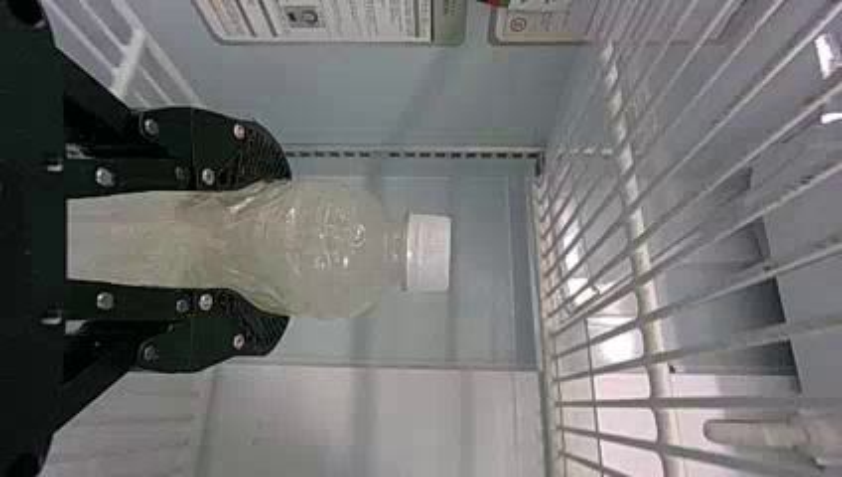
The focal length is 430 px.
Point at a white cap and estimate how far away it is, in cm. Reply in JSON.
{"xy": [427, 251], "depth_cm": 16.4}
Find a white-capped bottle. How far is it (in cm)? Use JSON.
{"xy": [328, 247], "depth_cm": 15.1}
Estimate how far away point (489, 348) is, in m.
0.368
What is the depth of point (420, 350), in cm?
36.8
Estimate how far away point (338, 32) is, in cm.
27.4
